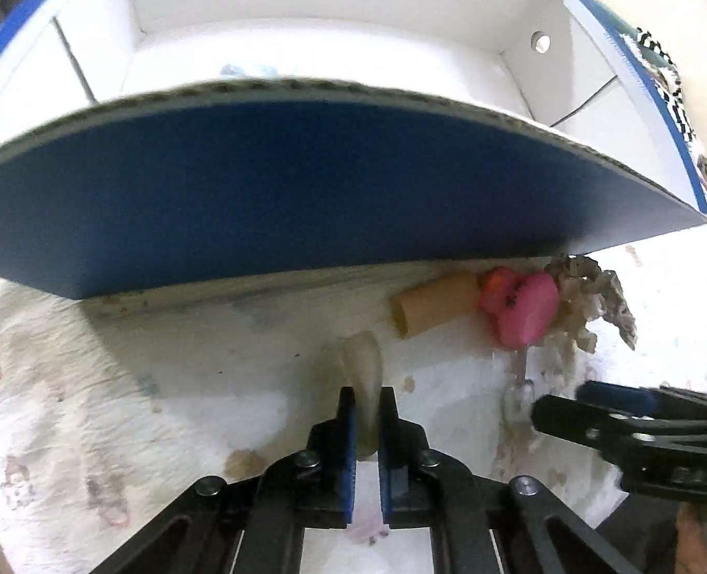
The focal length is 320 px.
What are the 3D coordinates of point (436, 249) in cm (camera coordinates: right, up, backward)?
(3.6, 1.6, -13.6)

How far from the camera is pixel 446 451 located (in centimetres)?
13.3

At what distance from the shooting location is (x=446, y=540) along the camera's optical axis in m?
0.043

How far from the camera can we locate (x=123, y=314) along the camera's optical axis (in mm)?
120

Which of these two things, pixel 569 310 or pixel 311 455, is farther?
pixel 569 310

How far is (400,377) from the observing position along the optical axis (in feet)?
0.465

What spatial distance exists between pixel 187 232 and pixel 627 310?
0.199 meters

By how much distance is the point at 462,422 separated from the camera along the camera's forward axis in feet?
0.459

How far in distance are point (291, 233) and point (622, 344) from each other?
256mm

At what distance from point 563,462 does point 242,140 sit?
0.214 m

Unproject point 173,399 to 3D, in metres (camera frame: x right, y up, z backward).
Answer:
(-0.078, -0.047, -0.116)

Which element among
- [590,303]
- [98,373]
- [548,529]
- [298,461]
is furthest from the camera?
[590,303]

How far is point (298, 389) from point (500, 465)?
111 millimetres

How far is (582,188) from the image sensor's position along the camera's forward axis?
0.066 meters

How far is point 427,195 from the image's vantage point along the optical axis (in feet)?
0.233

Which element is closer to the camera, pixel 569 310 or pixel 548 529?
pixel 548 529

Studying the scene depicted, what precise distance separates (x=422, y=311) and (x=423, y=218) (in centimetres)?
7.2

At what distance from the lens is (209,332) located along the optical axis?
12.9 cm

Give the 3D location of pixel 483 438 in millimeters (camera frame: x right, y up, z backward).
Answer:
(65, -76, -139)

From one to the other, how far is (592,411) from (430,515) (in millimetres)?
94

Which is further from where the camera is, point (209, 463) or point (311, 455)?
point (209, 463)

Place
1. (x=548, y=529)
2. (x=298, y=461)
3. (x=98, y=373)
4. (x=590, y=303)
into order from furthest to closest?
(x=590, y=303)
(x=98, y=373)
(x=298, y=461)
(x=548, y=529)

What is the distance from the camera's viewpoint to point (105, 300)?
0.120m
